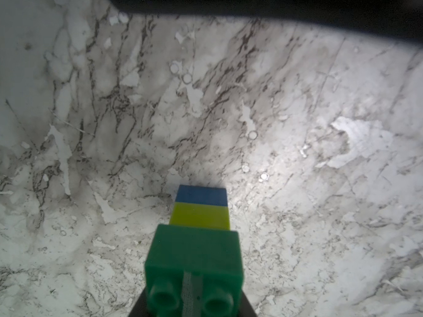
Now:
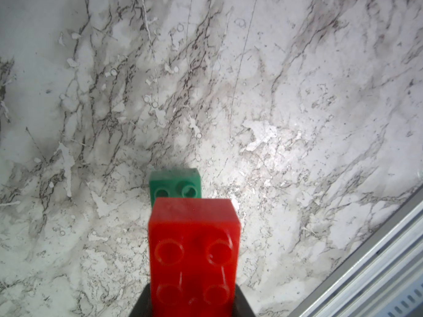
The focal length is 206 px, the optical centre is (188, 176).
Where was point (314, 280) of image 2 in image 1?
out of view
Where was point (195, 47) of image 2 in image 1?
out of view
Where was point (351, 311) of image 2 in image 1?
out of view
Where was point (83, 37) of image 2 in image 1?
out of view
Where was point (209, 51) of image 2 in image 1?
out of view
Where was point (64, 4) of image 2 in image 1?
out of view
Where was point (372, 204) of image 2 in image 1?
out of view
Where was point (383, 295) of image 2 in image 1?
out of view
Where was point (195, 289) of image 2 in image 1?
moved
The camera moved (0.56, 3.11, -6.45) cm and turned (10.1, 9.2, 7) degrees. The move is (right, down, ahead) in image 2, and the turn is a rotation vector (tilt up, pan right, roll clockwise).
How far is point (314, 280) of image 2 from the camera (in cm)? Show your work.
Same point in image 1: out of view, so can't triangulate
Estimated depth ≈ 24.9 cm
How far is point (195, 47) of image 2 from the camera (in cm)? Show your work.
Same point in image 1: out of view, so can't triangulate
Estimated depth ≈ 16.7 cm
